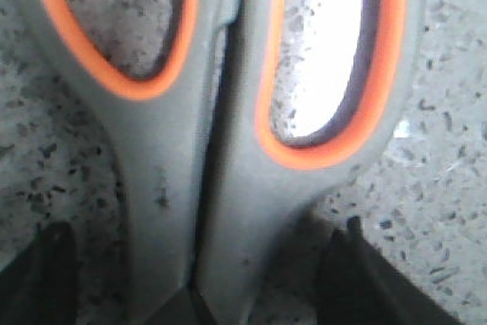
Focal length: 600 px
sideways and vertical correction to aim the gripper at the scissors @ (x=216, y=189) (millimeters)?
4mm to the right / 15mm up.
